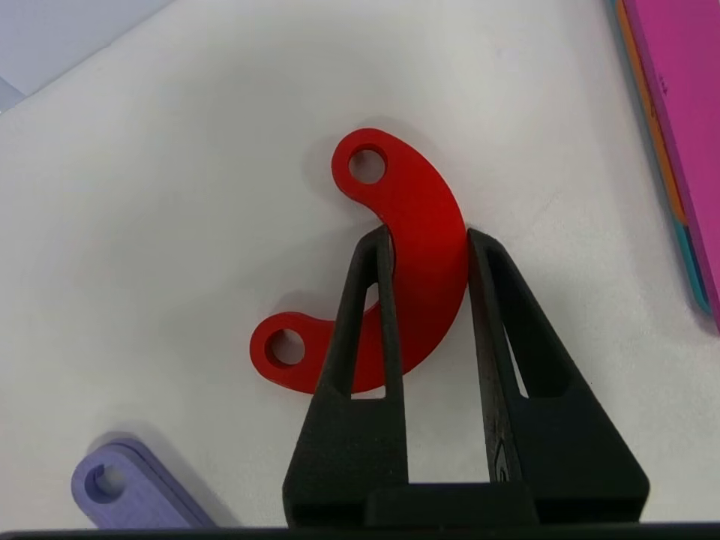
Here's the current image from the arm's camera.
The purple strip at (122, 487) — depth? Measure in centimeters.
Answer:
13.0 centimeters
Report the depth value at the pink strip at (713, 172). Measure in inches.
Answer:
4.3 inches
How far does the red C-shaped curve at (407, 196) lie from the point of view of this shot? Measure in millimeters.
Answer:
121 millimeters
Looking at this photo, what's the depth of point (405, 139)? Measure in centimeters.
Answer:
12.6 centimeters
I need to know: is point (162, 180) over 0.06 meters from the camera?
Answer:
Yep
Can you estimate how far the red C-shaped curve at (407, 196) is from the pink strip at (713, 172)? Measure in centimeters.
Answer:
7.4 centimeters
